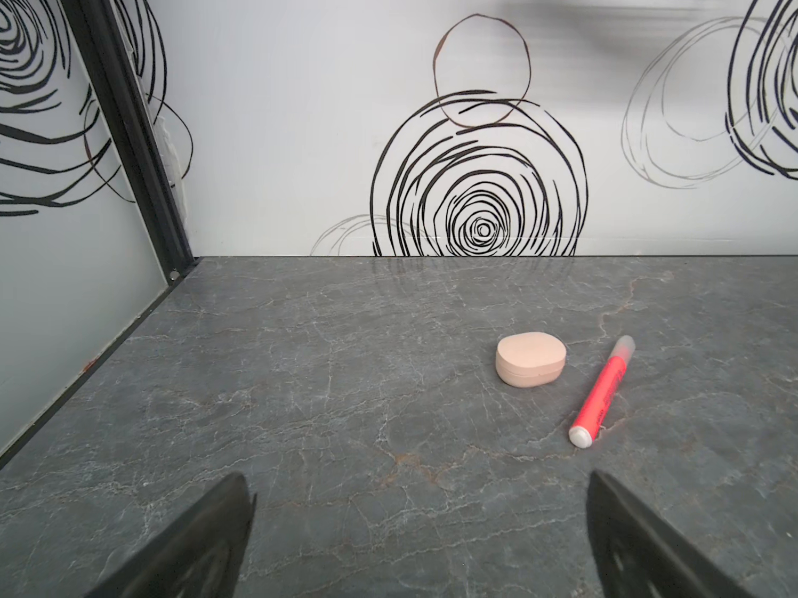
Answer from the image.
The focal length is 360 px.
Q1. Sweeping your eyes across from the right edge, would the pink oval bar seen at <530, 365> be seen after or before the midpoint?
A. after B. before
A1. B. before

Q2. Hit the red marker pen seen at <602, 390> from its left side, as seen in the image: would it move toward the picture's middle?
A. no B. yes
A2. A. no

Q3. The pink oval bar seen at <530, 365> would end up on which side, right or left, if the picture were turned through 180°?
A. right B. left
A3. B. left

